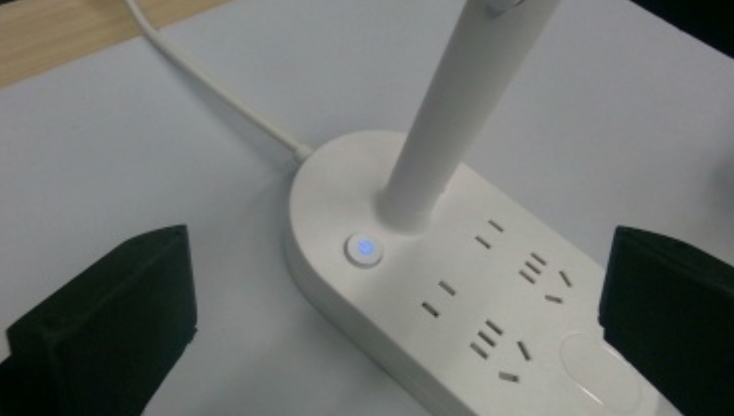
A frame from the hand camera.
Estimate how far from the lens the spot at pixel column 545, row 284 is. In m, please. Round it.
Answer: Maybe 0.19 meters.
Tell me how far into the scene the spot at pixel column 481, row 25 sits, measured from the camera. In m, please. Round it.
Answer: The depth is 0.11 meters.
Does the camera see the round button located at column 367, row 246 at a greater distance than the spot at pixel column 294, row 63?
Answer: no
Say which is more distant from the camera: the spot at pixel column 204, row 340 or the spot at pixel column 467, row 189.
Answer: Looks like the spot at pixel column 467, row 189.
